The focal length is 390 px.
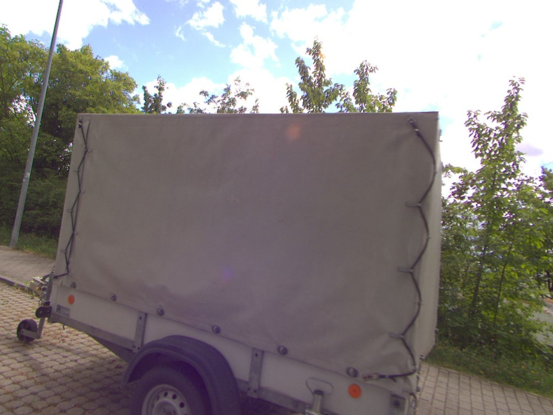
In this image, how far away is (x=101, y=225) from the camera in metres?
2.64

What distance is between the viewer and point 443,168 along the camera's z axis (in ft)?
6.16

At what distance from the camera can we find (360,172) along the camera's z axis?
1990 millimetres

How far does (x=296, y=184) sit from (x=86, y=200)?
1.62 m

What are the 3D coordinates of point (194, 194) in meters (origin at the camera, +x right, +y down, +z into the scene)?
(-0.52, -0.08, 2.39)

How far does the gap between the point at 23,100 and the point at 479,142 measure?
13.7 meters

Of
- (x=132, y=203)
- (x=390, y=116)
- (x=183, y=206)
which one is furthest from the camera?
(x=132, y=203)

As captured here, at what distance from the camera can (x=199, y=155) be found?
2404 mm

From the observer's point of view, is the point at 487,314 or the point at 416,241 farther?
the point at 487,314

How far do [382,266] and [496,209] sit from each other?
210 inches

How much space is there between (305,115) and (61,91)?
1167cm

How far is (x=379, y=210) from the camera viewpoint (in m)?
1.96

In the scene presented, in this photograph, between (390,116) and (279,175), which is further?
(279,175)

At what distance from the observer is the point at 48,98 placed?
10.4 metres

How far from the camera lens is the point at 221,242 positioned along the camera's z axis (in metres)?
2.26

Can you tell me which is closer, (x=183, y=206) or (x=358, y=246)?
(x=358, y=246)

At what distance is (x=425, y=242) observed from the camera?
6.16 feet

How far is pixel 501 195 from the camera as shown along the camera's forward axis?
6.25 metres

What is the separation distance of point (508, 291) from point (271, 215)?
6.76m

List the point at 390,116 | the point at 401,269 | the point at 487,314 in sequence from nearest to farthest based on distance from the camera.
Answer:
the point at 401,269
the point at 390,116
the point at 487,314

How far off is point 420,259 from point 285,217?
69cm

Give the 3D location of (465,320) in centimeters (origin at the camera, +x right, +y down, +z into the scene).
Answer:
(282, 163, 603)

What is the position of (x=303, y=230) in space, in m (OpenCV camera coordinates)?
(0.14, 0.12, 2.06)
